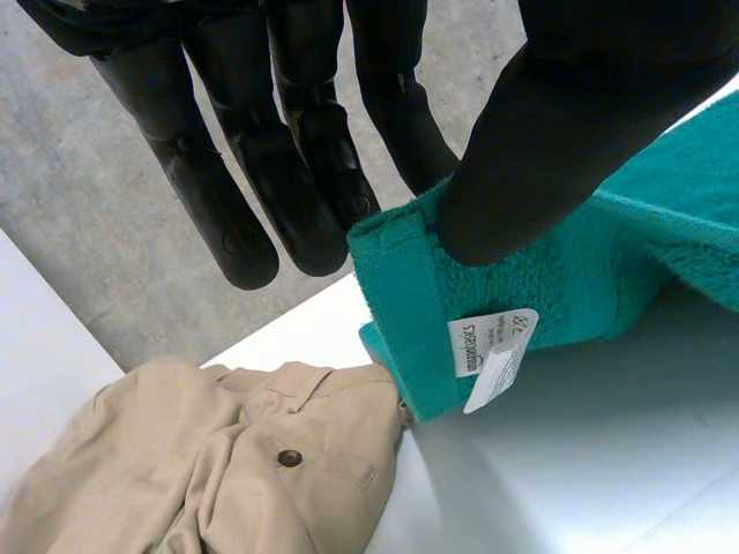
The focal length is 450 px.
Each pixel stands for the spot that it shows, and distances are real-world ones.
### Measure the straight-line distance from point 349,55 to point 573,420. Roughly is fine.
Approx. 556 millimetres.

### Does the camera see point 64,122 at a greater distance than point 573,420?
Yes.

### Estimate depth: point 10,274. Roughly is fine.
Approx. 526 millimetres.

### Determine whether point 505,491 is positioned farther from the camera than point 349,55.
No.

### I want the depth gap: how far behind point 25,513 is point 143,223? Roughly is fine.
Approx. 266 millimetres.

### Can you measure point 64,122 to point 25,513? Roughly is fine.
Approx. 448 millimetres.

